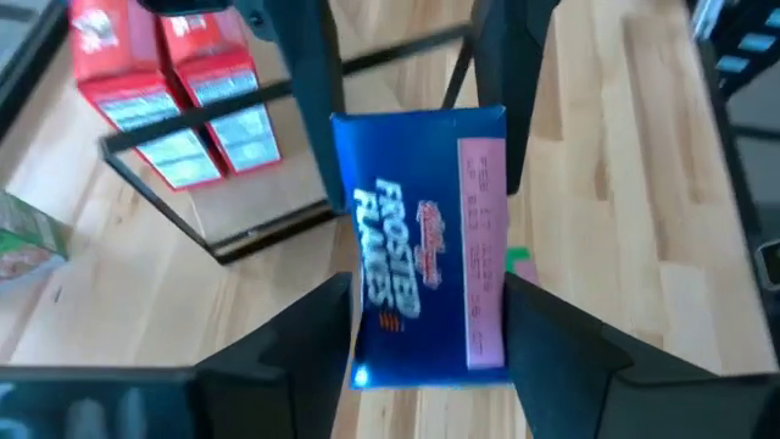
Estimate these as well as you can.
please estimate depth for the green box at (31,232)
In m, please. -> Its depth is about 0.287 m.
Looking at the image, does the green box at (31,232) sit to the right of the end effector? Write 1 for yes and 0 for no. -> 0
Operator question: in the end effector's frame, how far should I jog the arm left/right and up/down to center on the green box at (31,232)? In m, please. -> Move the gripper 0.276 m left and 0.049 m down.
